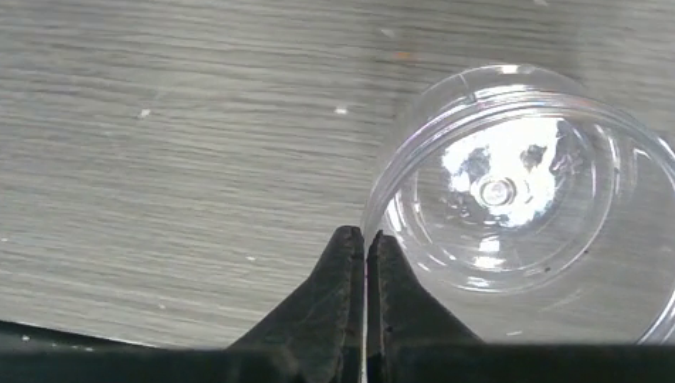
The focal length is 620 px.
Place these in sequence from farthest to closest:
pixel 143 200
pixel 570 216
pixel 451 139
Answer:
pixel 143 200, pixel 570 216, pixel 451 139

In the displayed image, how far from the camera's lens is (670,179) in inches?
8.01

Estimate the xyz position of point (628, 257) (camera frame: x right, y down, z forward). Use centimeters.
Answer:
(10.8, 2.4, 22.0)

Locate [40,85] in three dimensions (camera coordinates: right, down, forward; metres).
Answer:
(-0.116, -0.042, 0.247)

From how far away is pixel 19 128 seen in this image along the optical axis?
25.8cm

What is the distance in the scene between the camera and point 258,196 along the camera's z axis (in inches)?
9.78

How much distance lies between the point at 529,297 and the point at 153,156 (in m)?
0.157

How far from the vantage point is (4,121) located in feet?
0.845

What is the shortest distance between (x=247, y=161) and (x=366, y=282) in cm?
13.9

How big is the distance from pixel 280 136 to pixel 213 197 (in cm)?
4.1

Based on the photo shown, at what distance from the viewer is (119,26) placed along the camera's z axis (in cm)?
22.9

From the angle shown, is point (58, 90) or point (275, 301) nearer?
point (58, 90)

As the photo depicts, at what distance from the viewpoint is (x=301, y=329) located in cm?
8.8

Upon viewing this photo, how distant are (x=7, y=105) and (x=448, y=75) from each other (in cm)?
17.7

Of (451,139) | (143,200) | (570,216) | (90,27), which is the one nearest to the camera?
(451,139)

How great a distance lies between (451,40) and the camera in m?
0.206

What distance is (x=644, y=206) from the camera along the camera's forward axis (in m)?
0.210

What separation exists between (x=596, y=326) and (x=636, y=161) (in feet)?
0.240

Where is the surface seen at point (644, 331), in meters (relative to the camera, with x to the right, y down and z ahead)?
(0.120, 0.054, 0.232)

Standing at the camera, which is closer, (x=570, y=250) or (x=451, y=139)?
(x=451, y=139)

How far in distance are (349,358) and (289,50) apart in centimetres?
16.0

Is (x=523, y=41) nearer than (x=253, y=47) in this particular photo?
Yes

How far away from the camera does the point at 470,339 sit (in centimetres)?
8.3
